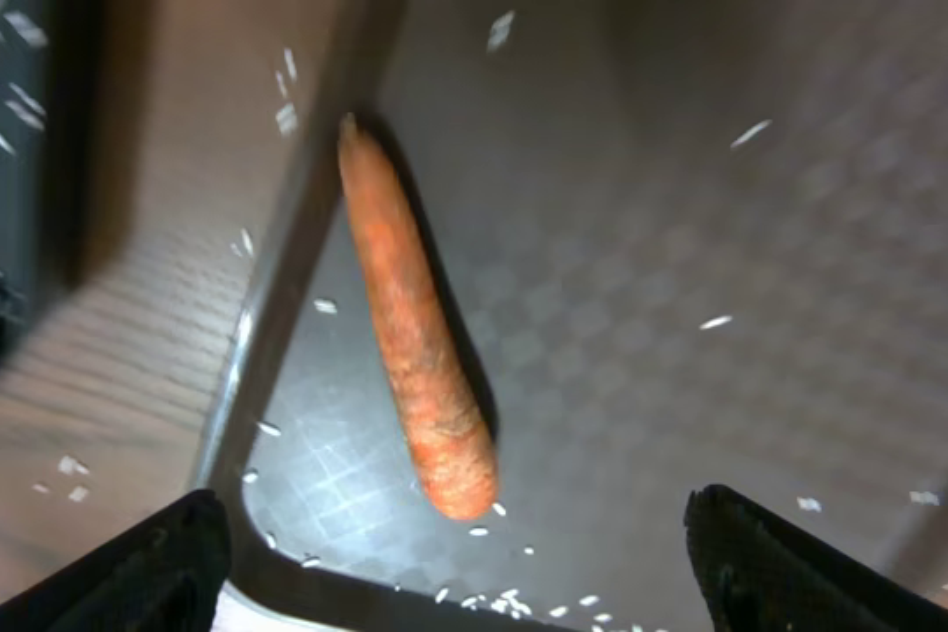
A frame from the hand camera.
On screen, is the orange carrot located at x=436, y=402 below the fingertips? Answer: no
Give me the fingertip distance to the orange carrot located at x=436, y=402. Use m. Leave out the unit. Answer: 0.079
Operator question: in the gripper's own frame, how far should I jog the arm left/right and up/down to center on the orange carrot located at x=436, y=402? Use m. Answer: 0.005 left and 0.028 down
